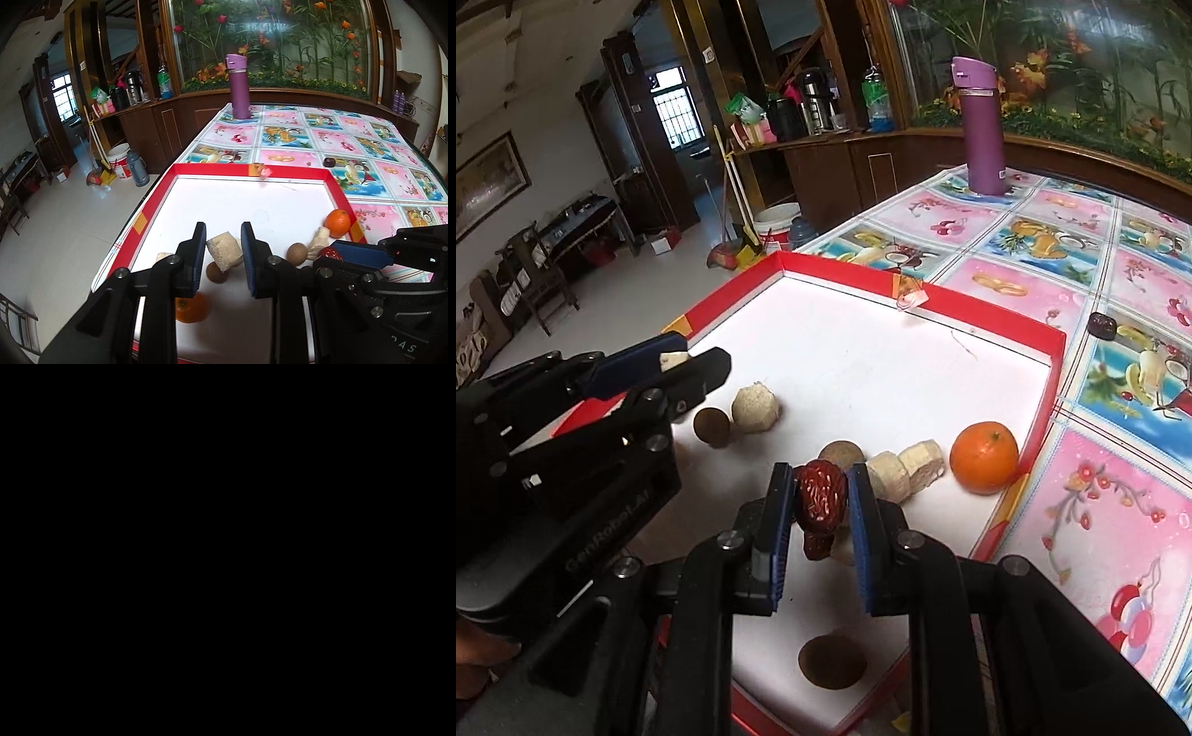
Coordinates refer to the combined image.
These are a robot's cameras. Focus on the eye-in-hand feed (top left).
Need depth of the purple bottle at pixel (239,87) from the camera. Answer in cm. 47.7
Need depth of the dark fruit at pixel (329,161) from the camera. Answer in cm. 28.4
Need depth of the red-rimmed white tray at pixel (249,169) from the camera. Answer in cm. 26.5
Need depth of the spot at pixel (129,208) from the camera. Answer in cm. 133.3
Need depth of the spot at pixel (325,169) from the camera. Answer in cm. 24.1
Need depth of the spot at pixel (189,310) from the camera. Answer in cm. 10.8
please estimate depth for the spot at pixel (288,142)
Answer in cm. 38.1
Give me the range from the camera to the spot at pixel (225,56). Answer in cm. 108.8
